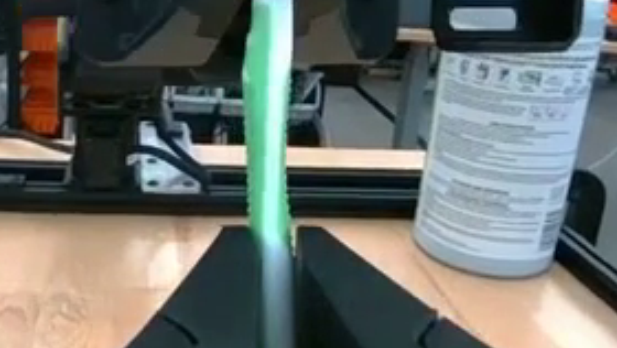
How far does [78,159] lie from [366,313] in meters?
0.537

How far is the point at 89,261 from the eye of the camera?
0.508 metres

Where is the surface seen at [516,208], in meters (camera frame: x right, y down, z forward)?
(0.146, 0.024, 0.544)

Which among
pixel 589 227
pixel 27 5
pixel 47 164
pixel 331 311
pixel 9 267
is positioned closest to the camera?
pixel 331 311

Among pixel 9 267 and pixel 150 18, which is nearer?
pixel 150 18

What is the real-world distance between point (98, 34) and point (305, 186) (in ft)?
1.635

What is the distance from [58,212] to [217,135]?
1704 mm

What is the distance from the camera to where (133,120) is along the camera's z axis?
582mm

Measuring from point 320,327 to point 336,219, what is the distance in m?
0.544

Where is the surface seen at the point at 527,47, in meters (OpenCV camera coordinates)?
(0.059, -0.035, 0.206)

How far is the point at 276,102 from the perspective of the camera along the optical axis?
107 millimetres

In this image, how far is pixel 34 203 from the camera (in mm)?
565

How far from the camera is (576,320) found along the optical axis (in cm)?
52.2

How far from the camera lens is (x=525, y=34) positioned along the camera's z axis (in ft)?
0.671

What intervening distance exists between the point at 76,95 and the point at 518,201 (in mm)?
349

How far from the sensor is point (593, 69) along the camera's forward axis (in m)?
0.533

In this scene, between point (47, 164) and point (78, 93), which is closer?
point (78, 93)

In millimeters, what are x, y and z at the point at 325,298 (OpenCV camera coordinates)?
(1, 14, 82)

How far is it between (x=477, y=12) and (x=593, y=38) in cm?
34.8

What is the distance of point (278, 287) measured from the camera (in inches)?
3.76

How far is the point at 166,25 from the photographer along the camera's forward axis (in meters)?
0.134

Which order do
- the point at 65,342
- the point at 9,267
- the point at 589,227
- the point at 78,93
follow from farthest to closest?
the point at 589,227, the point at 78,93, the point at 9,267, the point at 65,342

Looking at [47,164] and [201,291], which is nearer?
[201,291]
